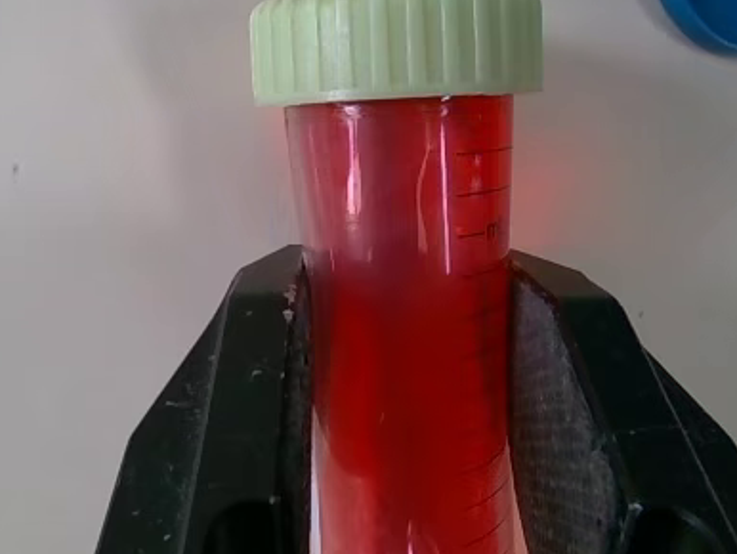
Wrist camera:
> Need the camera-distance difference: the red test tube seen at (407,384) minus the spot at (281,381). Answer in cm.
2.2
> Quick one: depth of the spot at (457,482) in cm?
9.7
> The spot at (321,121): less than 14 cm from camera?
yep
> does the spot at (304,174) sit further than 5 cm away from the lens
yep
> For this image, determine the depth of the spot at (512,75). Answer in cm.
8.6
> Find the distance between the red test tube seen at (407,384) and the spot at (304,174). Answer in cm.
2.9
